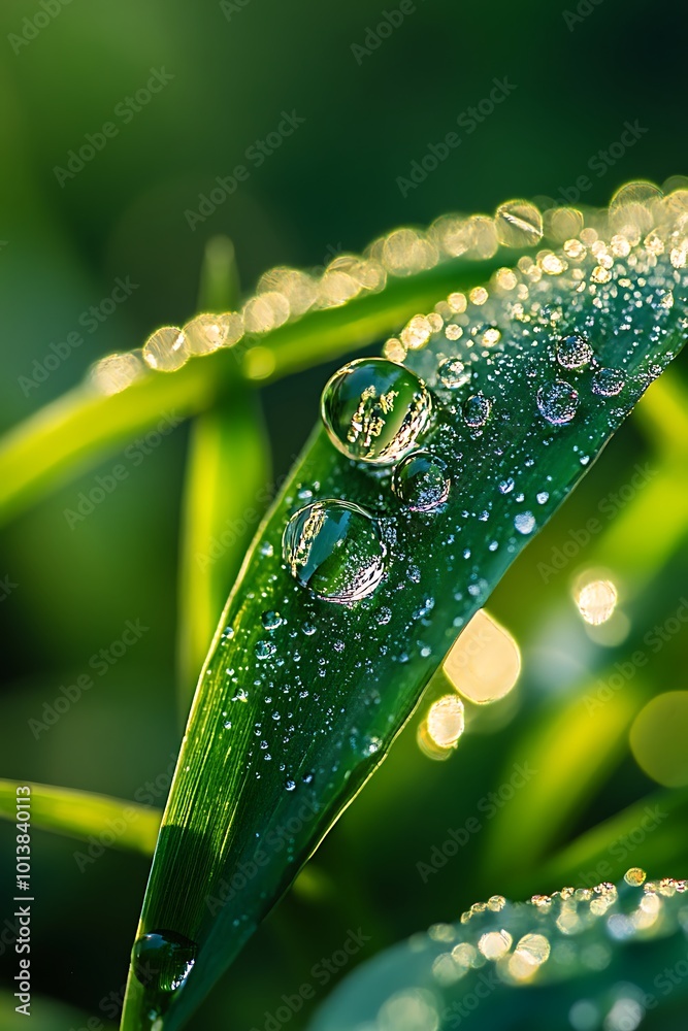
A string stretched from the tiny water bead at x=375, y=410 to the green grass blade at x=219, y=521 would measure 1.2 centimetres.
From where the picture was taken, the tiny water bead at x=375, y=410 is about 3.7 centimetres away.
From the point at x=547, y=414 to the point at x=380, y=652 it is 1.0 centimetres.
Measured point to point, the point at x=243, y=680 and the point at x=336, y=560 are 0.5 centimetres apart.
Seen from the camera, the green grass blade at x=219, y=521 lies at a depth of 4.7 centimetres.
